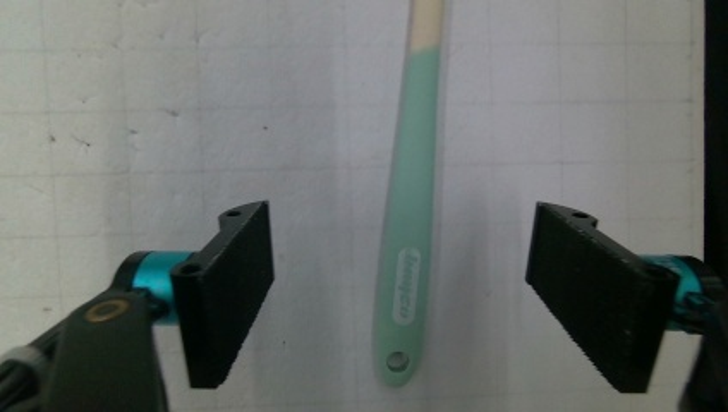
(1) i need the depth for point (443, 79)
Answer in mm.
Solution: Point (443, 79) sits about 123 mm away.
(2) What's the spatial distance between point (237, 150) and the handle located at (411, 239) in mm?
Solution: About 64 mm.
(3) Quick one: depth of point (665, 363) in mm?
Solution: About 123 mm.
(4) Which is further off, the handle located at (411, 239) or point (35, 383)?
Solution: The handle located at (411, 239) sits farther back.
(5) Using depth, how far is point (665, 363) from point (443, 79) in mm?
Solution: It comes to 120 mm.
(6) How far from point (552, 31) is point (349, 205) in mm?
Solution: Around 89 mm.
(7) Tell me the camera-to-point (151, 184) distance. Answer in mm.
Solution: Point (151, 184) sits about 120 mm away.
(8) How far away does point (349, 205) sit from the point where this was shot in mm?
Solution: Depth: 123 mm.
